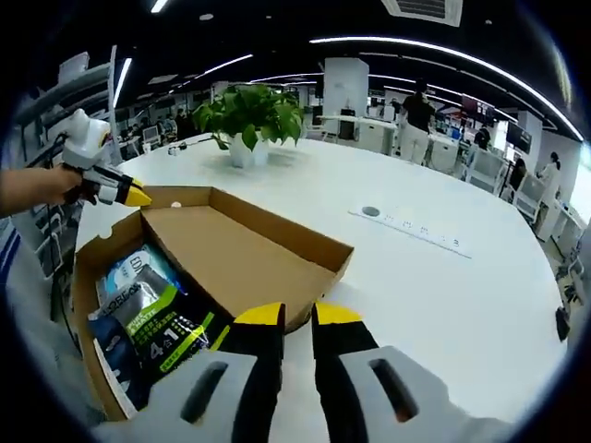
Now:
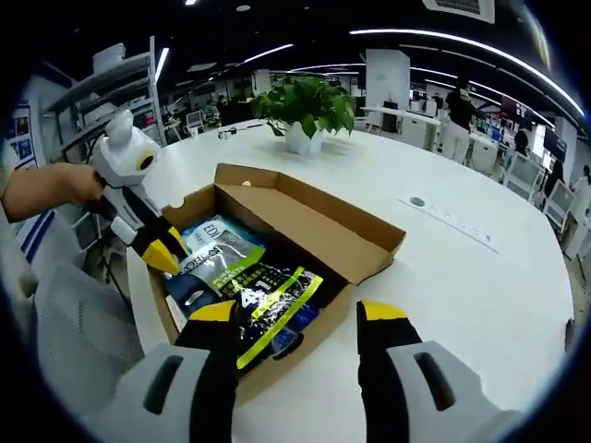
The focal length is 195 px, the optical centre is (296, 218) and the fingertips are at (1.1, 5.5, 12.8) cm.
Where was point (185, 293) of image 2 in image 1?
[106, 338]
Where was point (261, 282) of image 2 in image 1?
[169, 331]
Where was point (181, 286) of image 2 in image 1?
[103, 329]
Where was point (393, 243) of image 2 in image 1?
[339, 261]
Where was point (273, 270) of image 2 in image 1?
[183, 316]
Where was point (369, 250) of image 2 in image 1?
[310, 273]
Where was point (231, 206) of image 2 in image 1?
[153, 235]
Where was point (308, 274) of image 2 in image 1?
[218, 322]
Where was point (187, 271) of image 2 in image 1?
[110, 312]
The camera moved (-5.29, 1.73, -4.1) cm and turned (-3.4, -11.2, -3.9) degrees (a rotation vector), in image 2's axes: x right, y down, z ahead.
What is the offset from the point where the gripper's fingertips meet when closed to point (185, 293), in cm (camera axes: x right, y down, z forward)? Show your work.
In image 1: (106, 338)
Lens distortion: too large to triangulate
Depth by eye ≈ 17.1 cm
Right of the camera ≈ -11.8 cm
Down from the camera ≈ 8.0 cm
From the fingertips = (right, down, depth) - fingertips = (-11.8, 8.0, 17.1) - (1.1, 5.5, 12.8) = (-12.9, 2.5, 4.3) cm
Between the fingers? no
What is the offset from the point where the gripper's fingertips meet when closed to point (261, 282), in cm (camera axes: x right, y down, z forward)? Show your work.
In image 1: (169, 331)
Lens distortion: too large to triangulate
Depth by eye ≈ 18.4 cm
Right of the camera ≈ -3.5 cm
Down from the camera ≈ 6.4 cm
From the fingertips = (right, down, depth) - fingertips = (-3.5, 6.4, 18.4) - (1.1, 5.5, 12.8) = (-4.6, 0.9, 5.6) cm
Between the fingers? no
